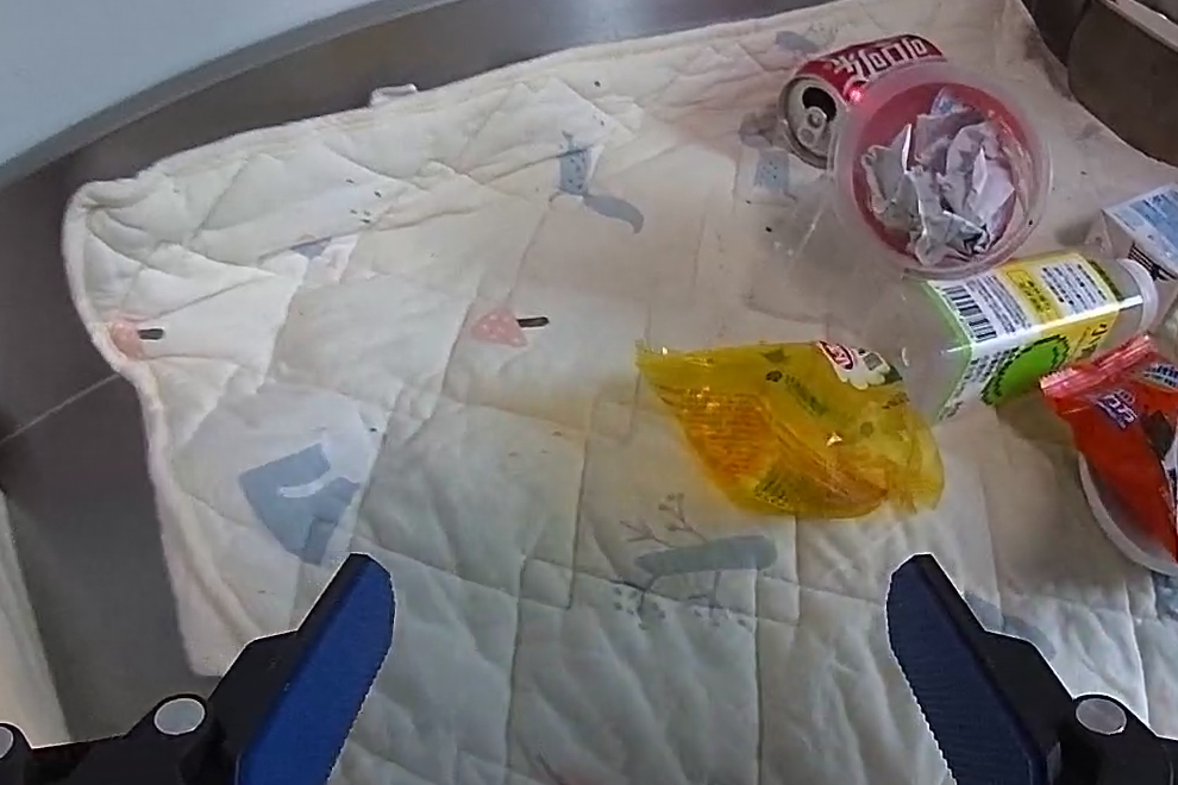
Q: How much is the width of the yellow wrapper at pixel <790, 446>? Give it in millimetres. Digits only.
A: 89
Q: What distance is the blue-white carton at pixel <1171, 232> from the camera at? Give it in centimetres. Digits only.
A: 33.0
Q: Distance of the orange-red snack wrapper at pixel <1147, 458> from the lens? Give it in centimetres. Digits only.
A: 23.1
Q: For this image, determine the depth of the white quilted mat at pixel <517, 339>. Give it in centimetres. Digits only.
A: 31.4
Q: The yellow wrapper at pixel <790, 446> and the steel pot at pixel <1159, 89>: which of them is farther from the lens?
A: steel pot
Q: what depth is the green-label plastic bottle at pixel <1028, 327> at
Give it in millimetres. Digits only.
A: 258
